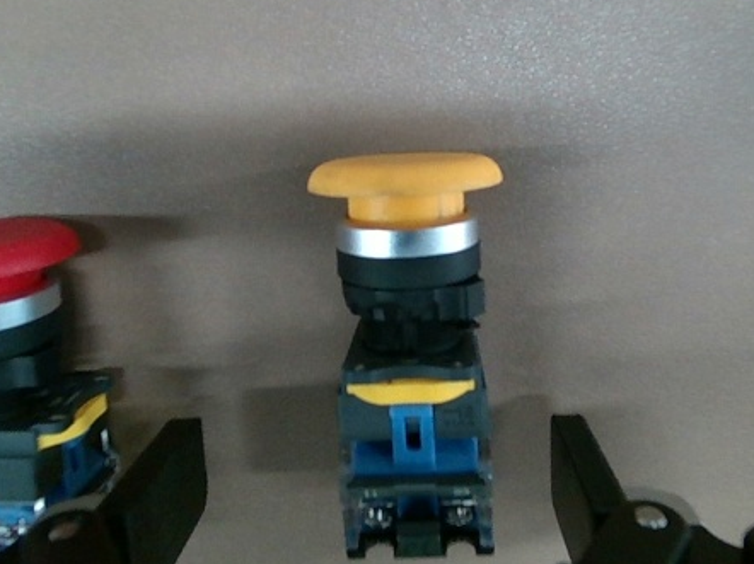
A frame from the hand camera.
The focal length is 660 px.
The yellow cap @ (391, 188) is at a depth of 0.131 meters.
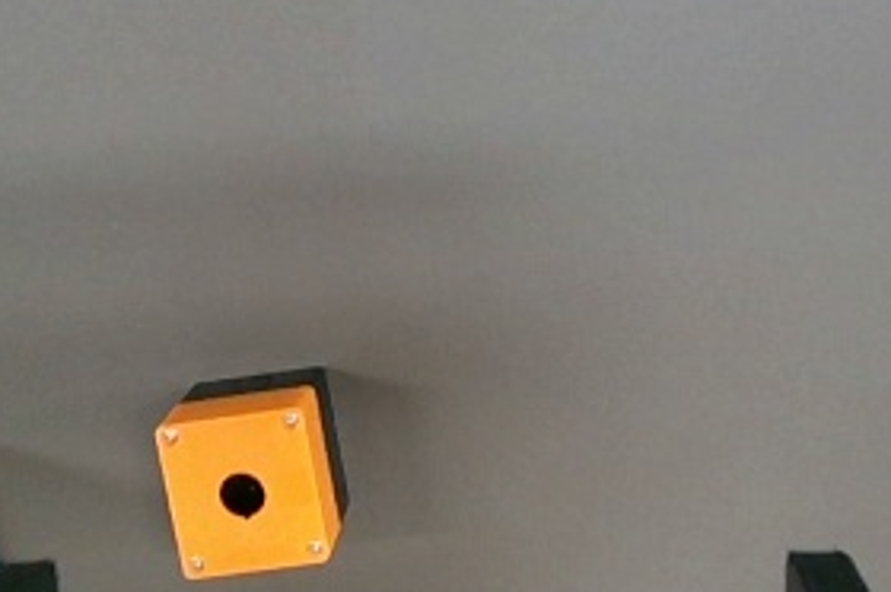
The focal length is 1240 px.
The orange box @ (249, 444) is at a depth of 0.582 meters.
